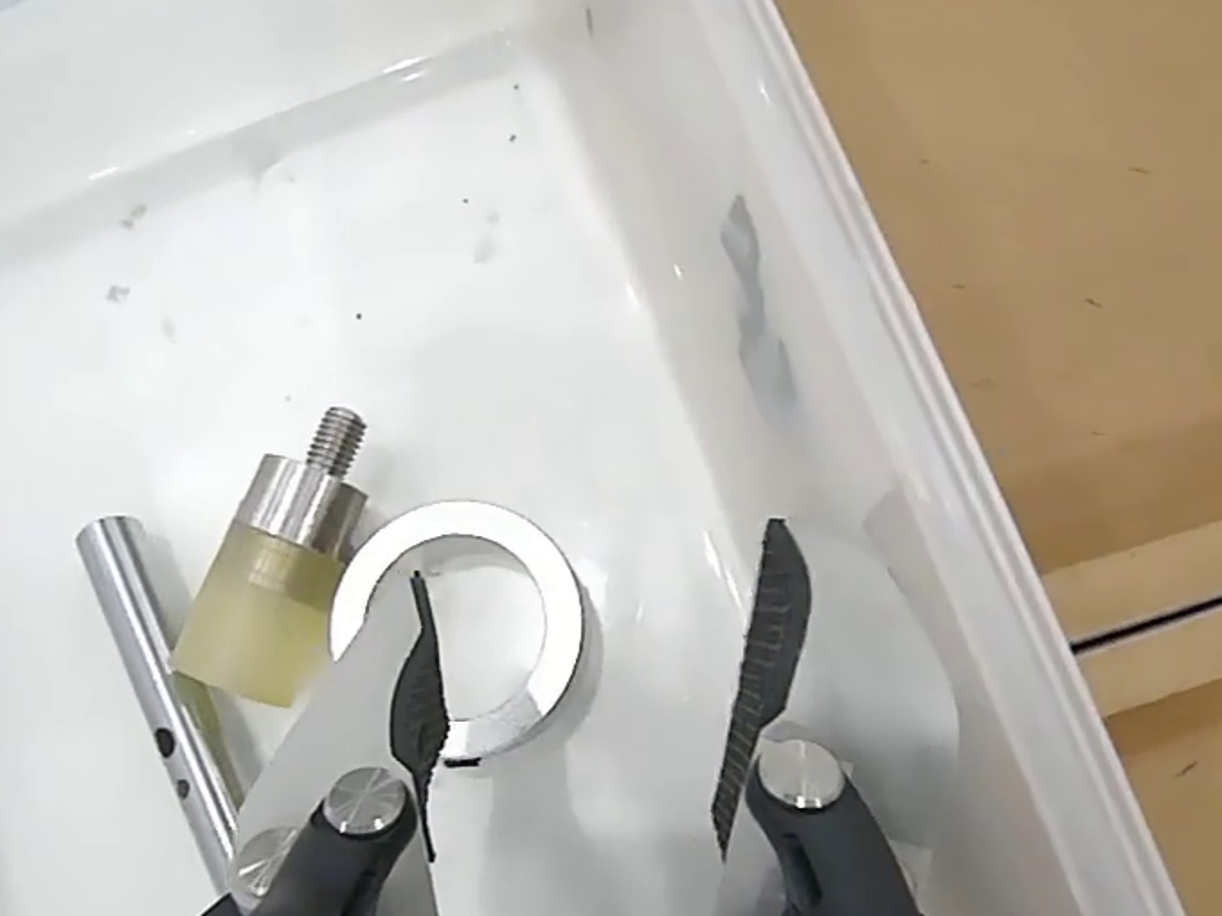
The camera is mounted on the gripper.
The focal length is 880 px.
Can I get the width of the threaded stud? 2.3 centimetres.
How long is the threaded stud physically? 6.0 centimetres.
I'd like the distance from the camera to the threaded stud. 16.7 centimetres.
Give me the range from the camera to the slim rod. 18.3 centimetres.
